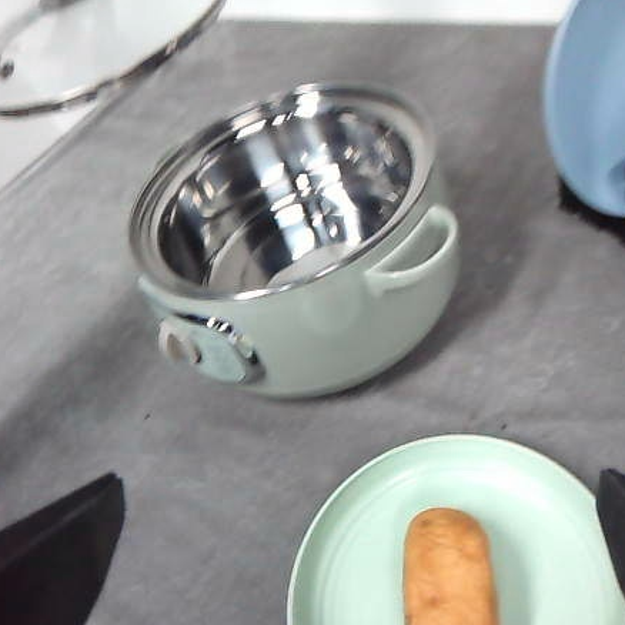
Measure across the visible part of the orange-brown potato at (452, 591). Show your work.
Real span ≈ 5.1 cm
Opposite edges: (402, 595), (494, 588)
Apparent span = sqrt((494 - 402)^2 + (595 - 588)^2) = 92 px
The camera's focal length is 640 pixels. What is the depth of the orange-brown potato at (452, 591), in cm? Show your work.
Depth = focal length * real span / apparent span = 640 * 5.1 / 92 = 35.5 cm
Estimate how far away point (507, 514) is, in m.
0.41
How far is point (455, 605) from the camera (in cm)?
34.5
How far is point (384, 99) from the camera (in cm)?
51.9
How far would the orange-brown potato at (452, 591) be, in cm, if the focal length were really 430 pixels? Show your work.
Depth = focal length * real span / apparent span = 430 * 5.1 / 92 = 23.8 cm
